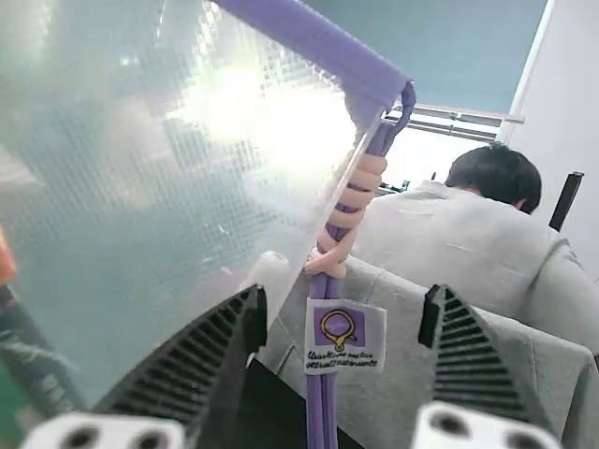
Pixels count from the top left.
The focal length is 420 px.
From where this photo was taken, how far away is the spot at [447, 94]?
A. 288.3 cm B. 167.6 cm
A
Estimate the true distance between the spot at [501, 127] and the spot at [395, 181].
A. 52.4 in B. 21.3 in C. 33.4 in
C
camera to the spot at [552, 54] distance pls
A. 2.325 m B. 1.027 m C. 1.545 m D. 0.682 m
A
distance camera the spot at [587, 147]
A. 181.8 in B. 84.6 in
B
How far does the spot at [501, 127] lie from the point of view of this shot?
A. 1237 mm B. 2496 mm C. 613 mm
B
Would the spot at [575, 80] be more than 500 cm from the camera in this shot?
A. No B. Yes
A
